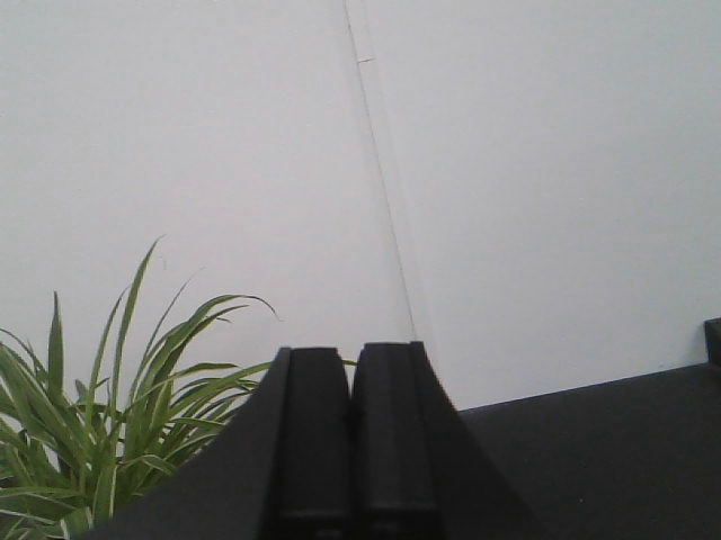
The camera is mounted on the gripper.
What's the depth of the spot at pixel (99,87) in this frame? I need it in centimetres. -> 84.3
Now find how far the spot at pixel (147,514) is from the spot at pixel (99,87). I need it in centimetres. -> 89.5
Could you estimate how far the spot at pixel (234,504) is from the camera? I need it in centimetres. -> 6.9
